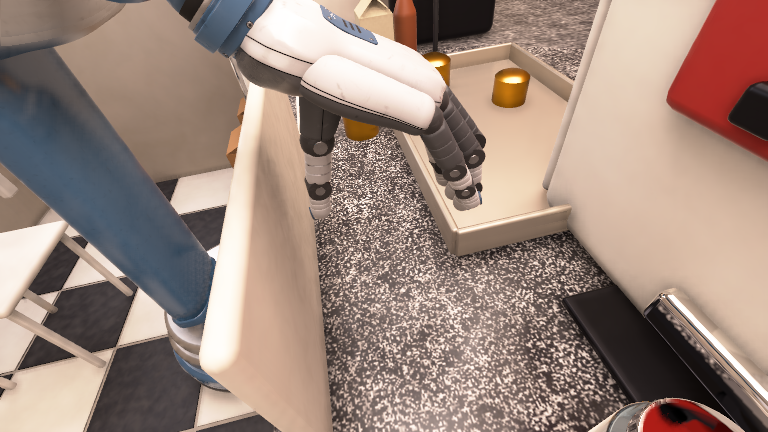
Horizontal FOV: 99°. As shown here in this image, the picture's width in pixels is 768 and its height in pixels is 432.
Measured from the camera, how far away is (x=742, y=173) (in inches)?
10.22

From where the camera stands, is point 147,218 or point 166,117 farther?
point 166,117

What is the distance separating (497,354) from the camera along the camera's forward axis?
0.393 meters

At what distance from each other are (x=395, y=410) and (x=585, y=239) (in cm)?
33.4

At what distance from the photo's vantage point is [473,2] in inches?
41.71

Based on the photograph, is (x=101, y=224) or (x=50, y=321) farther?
(x=50, y=321)

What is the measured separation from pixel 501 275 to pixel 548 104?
0.491 meters

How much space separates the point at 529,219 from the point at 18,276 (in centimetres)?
163.4

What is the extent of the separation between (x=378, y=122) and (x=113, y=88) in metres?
2.366

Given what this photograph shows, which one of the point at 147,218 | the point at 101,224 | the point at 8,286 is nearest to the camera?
the point at 101,224

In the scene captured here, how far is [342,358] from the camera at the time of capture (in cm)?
40.7

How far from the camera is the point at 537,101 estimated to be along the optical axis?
770 millimetres

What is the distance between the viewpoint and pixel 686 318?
31.5cm

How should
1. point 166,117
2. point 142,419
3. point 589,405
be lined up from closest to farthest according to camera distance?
point 589,405 < point 142,419 < point 166,117

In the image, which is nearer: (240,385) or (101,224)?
(240,385)

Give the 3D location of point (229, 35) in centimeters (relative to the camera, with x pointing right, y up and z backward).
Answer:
(-8.9, 10.4, -19.1)

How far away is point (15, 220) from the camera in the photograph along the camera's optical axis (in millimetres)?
2019

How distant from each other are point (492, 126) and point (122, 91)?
2176 millimetres

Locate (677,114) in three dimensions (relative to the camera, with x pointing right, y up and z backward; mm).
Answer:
(264, 91, -299)

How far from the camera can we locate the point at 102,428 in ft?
4.074

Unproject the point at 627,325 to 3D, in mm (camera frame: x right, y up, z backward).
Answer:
(283, -127, -385)

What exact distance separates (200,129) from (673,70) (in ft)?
7.868

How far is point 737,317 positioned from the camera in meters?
0.286
